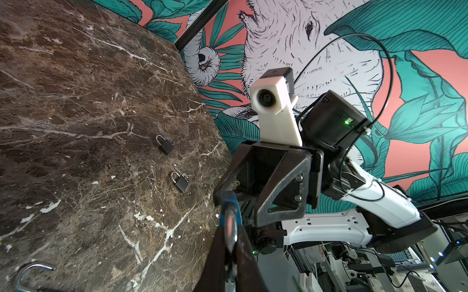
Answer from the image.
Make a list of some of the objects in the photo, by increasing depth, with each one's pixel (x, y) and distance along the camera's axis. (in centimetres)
1. black padlock: [181, 182]; 40.8 cm
2. black padlock: [166, 146]; 42.1 cm

